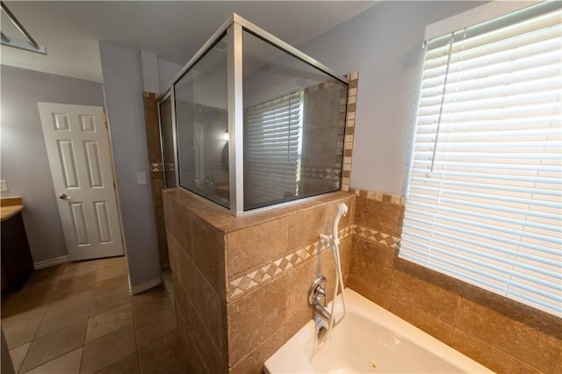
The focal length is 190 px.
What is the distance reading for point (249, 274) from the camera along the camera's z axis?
729 mm

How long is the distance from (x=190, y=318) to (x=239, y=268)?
0.71 meters

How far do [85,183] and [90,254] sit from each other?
89 cm

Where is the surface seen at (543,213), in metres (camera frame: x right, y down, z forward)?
(0.97, 0.10, 0.70)

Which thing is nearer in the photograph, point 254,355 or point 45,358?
point 254,355

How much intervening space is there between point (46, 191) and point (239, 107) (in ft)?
9.42

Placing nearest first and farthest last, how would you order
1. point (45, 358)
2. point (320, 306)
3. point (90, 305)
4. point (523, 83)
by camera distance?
point (523, 83)
point (320, 306)
point (45, 358)
point (90, 305)

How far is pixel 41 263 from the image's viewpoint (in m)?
2.18

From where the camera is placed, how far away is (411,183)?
3.29 ft

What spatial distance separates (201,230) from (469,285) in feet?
4.07

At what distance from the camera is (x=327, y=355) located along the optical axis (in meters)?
1.12

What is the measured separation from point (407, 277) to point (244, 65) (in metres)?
1.34

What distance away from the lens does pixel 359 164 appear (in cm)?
123

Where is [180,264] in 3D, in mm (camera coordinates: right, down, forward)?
(-584, 452, 1100)

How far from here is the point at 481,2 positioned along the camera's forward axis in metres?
0.79

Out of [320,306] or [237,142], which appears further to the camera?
[320,306]

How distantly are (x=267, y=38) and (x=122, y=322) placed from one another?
2.25 metres

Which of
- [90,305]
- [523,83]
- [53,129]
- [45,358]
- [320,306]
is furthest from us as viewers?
[53,129]

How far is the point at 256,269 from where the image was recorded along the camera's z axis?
748 mm

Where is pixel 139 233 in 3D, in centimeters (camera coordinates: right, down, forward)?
(-136, 44, 182)

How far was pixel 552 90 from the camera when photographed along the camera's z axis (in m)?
0.67

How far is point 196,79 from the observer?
1150 mm

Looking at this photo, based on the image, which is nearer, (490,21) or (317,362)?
(490,21)
